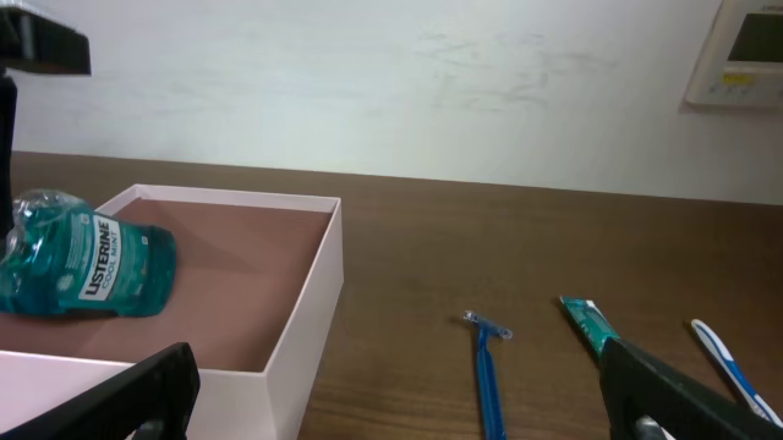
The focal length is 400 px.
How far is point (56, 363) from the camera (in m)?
0.190
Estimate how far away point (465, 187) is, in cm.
60.5
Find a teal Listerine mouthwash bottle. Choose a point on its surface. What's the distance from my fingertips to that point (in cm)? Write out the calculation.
Where the fingertips would meet: pixel (387, 364), depth ≈ 9.5 cm
Teal Listerine mouthwash bottle: pixel (88, 262), depth ≈ 26.5 cm
Forward = object depth - fingertip depth = 26.5 - 9.5 = 17.0 cm
Right of the fingertips ≈ -20.2 cm
Down from the fingertips ≈ -0.5 cm
Total distance = √(forward² + right² + down²) = √(17.0² + (-20.2)² + (-0.5)²) = 26.4 cm
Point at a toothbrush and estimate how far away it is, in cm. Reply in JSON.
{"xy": [711, 341], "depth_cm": 32.5}
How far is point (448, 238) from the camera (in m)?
0.474
